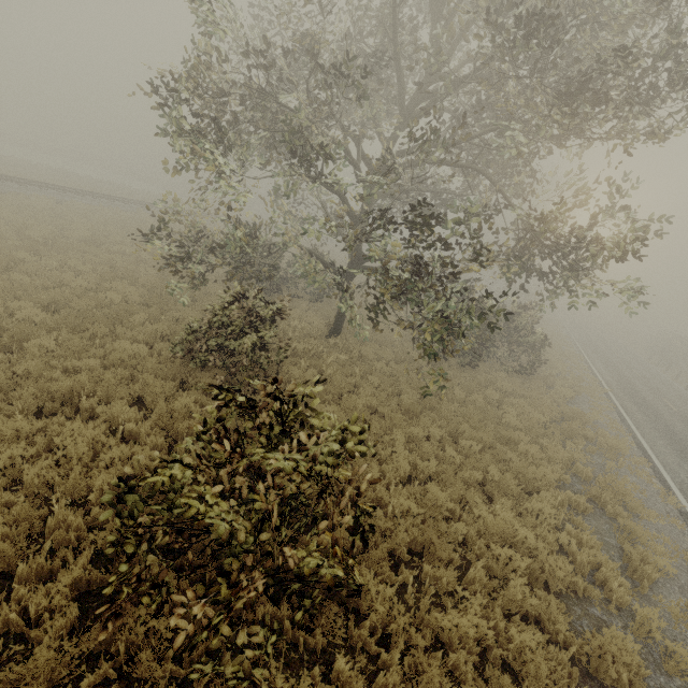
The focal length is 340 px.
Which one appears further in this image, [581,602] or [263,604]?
[581,602]

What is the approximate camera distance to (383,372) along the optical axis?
1321cm

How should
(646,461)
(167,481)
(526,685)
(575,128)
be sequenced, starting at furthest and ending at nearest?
(646,461) → (575,128) → (526,685) → (167,481)

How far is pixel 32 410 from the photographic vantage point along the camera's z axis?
6488 mm

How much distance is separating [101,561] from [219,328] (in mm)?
5108

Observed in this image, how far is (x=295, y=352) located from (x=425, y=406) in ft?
15.6

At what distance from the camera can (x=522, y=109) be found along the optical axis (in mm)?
8938

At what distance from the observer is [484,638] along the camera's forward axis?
504cm

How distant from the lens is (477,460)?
9.01 meters

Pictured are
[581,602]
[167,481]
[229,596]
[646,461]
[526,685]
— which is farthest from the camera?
[646,461]

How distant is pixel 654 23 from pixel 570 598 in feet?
36.8

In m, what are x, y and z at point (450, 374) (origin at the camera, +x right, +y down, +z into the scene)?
(4.45, 1.28, 14.32)

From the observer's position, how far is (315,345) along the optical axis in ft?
40.5

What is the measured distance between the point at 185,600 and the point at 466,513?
592cm

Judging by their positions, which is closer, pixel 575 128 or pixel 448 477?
pixel 448 477

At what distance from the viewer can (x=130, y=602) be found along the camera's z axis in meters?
3.99

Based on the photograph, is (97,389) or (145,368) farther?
(145,368)

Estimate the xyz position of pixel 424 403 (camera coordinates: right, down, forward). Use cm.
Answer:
(253, 189, 1088)

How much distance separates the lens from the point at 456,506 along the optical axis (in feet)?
23.8

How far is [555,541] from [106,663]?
7948 mm

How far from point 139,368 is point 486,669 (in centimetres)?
855
